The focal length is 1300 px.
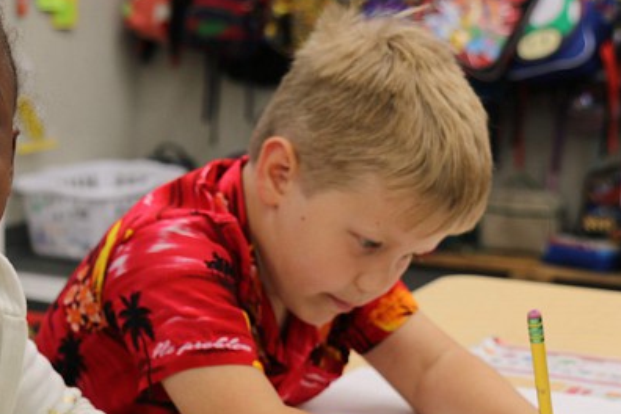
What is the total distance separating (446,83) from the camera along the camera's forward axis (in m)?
1.17

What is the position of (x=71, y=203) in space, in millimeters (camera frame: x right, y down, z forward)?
(-690, -13, 3731)

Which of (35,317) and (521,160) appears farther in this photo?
(521,160)

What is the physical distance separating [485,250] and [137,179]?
3.65 ft

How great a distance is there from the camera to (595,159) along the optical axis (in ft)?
13.5

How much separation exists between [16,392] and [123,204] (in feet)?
9.09

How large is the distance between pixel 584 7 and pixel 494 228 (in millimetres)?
727

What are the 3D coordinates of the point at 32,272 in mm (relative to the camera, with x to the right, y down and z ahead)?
(-817, 189, 3773)

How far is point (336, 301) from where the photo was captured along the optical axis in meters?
1.20

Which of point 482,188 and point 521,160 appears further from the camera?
point 521,160

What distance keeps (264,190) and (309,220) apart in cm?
6

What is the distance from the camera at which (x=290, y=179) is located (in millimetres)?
1173

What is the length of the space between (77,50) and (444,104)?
335cm

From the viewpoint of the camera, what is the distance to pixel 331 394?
135 centimetres

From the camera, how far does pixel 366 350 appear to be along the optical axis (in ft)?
4.49

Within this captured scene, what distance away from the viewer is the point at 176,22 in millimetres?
4316

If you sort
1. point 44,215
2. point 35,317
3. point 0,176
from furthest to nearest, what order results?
1. point 44,215
2. point 35,317
3. point 0,176

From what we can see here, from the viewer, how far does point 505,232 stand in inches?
161

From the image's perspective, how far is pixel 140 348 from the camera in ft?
3.65

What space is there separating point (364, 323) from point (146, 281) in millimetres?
316

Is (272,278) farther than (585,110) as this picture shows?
No

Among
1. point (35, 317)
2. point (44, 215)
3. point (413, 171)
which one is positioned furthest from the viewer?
point (44, 215)

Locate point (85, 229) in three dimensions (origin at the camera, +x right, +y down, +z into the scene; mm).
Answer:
(-647, 64, 3715)
